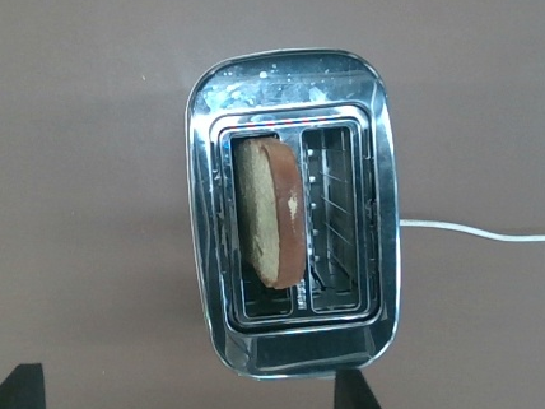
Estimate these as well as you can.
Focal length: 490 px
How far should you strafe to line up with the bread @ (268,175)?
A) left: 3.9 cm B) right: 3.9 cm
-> B
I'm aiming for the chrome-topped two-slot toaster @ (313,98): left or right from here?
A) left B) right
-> B
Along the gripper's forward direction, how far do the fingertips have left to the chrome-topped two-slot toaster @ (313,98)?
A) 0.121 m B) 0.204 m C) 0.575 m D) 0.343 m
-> B
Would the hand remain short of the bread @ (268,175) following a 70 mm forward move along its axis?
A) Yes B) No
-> A
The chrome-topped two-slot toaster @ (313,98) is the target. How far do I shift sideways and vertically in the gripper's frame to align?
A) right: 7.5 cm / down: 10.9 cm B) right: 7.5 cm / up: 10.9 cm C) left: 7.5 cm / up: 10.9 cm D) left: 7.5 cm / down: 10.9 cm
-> B
